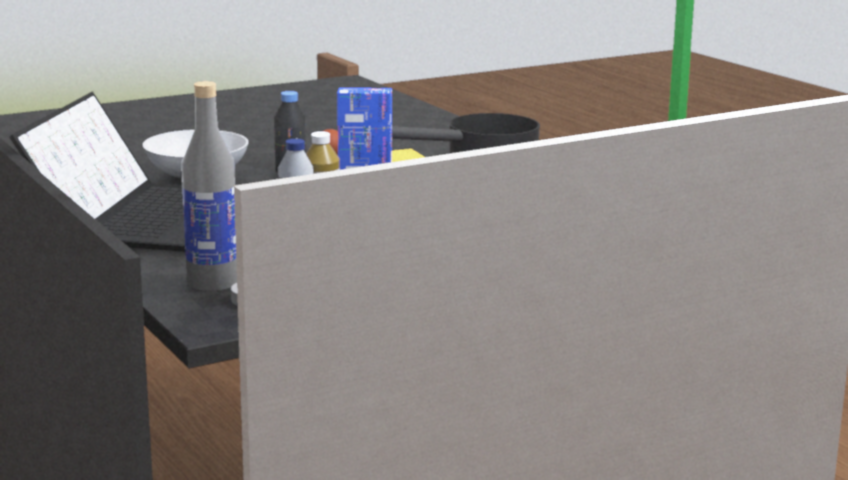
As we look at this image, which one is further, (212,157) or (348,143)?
(348,143)

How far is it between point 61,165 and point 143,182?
236 millimetres

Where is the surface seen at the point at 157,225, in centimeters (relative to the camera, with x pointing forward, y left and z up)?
(235.4, 43.8, 2.4)

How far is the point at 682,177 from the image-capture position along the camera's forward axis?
6.441 ft

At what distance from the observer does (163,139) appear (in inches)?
107.37

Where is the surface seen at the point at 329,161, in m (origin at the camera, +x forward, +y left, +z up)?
(2.397, 0.158, 0.131)

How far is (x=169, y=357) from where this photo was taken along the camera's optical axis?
410.6 centimetres

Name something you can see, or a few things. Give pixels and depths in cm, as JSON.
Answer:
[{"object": "box", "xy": [364, 127], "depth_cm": 248.6}]

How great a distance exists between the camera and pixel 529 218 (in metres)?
1.848

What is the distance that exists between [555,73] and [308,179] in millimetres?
6242

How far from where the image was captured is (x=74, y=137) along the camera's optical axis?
7.945ft

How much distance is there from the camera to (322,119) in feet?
10.145

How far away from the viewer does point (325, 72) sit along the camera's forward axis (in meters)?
3.722

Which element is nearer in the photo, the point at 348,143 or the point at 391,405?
the point at 391,405

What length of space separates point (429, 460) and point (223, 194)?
19.70 inches

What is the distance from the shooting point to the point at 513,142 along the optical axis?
8.584ft

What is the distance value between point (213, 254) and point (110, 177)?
0.460m
